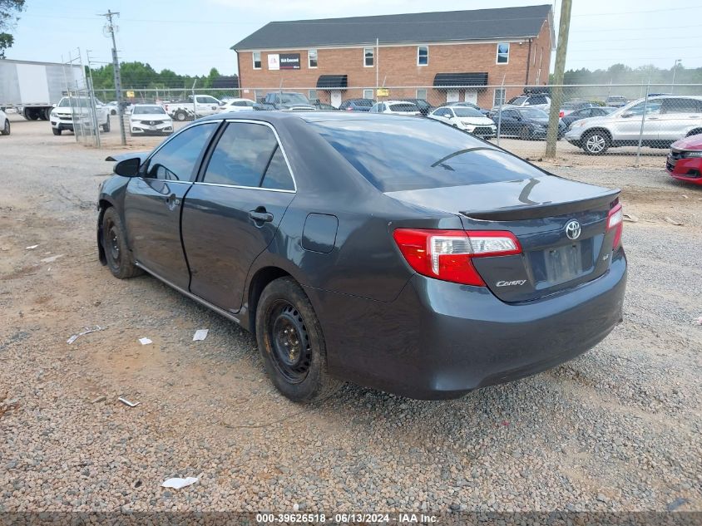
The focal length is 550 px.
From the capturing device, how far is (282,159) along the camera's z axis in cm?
325

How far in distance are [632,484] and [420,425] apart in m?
1.03

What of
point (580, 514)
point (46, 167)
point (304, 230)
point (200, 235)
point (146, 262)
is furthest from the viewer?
point (46, 167)

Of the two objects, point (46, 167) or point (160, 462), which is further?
point (46, 167)

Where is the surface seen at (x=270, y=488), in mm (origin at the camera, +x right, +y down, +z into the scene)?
(-363, 1020, 2500)

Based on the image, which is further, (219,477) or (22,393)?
(22,393)

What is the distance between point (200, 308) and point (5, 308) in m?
1.66

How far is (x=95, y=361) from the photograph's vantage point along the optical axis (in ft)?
12.2

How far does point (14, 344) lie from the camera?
156 inches

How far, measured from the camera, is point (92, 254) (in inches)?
249

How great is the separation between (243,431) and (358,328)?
34.9 inches

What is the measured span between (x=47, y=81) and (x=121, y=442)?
44338 mm

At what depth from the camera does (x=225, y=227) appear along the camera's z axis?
3452 mm

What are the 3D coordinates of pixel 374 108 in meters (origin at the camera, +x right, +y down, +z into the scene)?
(0.90, -5.88, 21.00)

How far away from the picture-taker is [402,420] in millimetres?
3025

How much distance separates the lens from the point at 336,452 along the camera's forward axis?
9.03 ft

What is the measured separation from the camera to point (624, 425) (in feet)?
9.65

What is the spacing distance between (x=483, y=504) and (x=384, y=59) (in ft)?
165

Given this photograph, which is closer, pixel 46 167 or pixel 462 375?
pixel 462 375

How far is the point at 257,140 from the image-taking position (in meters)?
3.53

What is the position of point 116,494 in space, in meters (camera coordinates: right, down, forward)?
(-1.04, 1.03, 2.45)

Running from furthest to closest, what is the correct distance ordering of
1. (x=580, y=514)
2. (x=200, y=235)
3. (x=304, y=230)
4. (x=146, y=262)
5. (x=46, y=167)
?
(x=46, y=167) → (x=146, y=262) → (x=200, y=235) → (x=304, y=230) → (x=580, y=514)

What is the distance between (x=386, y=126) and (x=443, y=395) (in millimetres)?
1888
